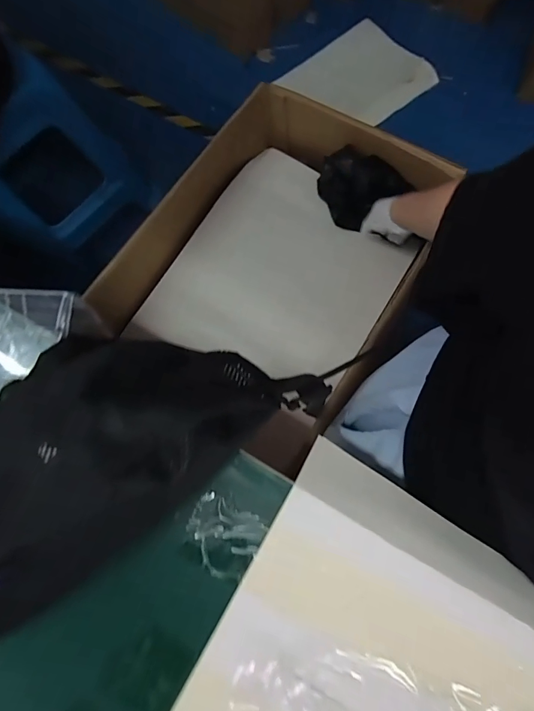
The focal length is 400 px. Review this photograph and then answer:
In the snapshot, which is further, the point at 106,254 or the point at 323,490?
the point at 106,254

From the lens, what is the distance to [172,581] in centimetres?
35.2

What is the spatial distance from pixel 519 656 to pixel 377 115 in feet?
4.882

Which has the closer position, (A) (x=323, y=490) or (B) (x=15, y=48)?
(A) (x=323, y=490)

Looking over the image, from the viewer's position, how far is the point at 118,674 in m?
0.352

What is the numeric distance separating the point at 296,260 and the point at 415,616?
0.589 m

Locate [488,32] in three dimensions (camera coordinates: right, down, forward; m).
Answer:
(0.655, -0.958, 1.016)

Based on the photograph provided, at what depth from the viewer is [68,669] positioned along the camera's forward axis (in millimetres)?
365

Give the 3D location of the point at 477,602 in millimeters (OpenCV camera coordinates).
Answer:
(173, 194, 328)

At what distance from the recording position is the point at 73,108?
80.1 cm

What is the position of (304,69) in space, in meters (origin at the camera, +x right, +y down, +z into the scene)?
(0.135, -0.976, 1.243)

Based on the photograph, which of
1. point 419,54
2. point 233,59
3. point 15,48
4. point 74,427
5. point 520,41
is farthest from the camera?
point 233,59

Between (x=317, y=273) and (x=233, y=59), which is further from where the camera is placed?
(x=233, y=59)

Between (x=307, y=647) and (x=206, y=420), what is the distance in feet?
0.649

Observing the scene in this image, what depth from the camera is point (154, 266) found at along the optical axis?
0.678m

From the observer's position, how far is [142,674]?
348mm

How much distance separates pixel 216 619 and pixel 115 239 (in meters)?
0.989

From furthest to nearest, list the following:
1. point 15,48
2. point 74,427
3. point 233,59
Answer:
point 233,59
point 15,48
point 74,427

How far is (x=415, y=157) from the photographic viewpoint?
2.053 feet

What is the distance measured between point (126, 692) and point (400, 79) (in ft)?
5.166

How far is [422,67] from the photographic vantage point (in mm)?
1166

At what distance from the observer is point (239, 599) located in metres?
0.347

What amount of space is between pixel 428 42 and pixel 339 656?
1.541 metres
